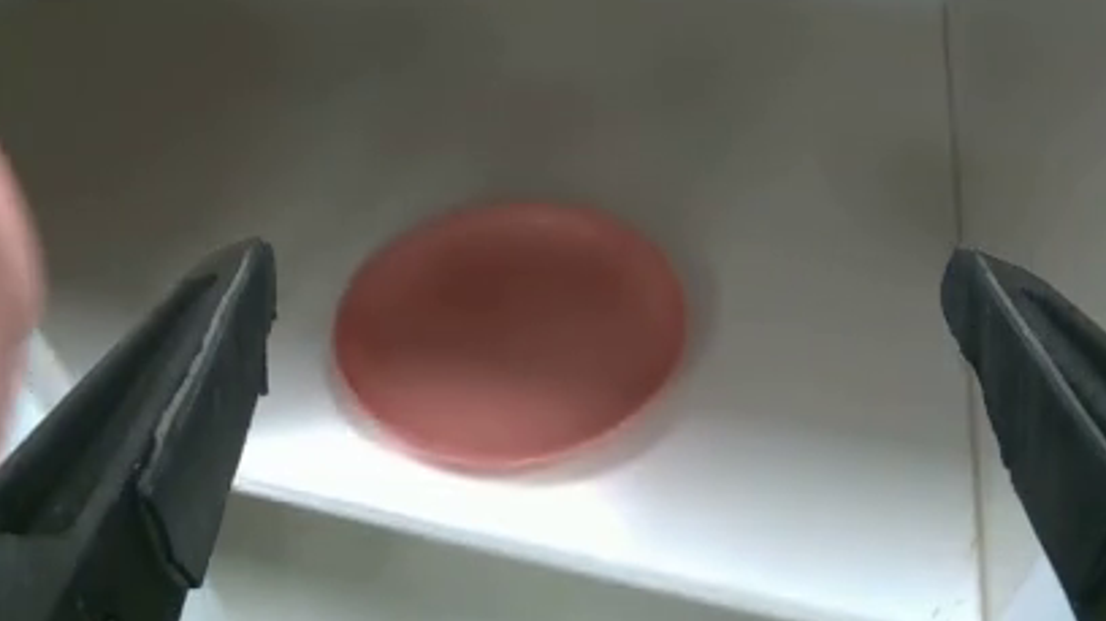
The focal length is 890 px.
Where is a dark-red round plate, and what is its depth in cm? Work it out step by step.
Position in the image: (508, 332)
Edge pixels: (332, 340), (687, 340)
Size in the image = 687 - 332 = 355 px
Actual size ≈ 17.3 cm
Distance = focal length * actual size / size in the image = 890 * 17.3 / 355 = 43.4 cm
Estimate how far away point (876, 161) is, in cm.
54.1
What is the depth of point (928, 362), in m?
0.43
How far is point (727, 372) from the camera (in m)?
0.43
